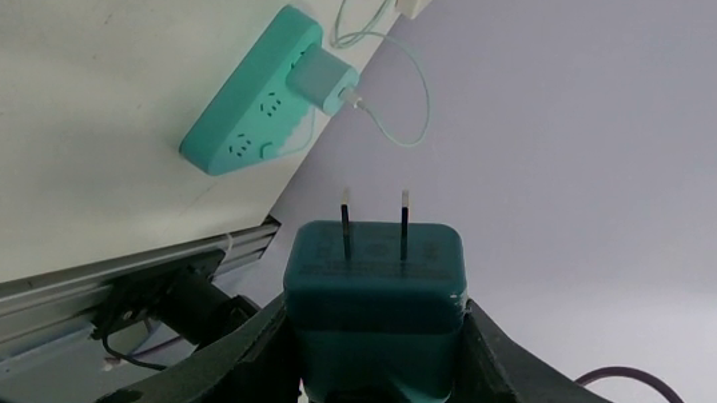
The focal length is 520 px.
If this photo were flipped top-to-bottom, would the teal USB charger block near (374, 284) appear to the left or right of the teal power strip? Answer: right
Suppose you skip the white adapter except when it is farther from the camera than the teal USB charger block near (374, 284). Do you skip the white adapter? Answer: no
Turn this photo 90° to the right: does the teal USB charger block near (374, 284) end up below or above the teal power strip? Answer: below
Discarding the one that sits lower in the picture, which of the white adapter or the teal USB charger block near (374, 284) is kept? Answer: the white adapter
With a depth crop keeping only points closer than some threshold, which of the teal USB charger block near (374, 284) or the teal power strip could be kept while the other is removed? Answer: the teal USB charger block
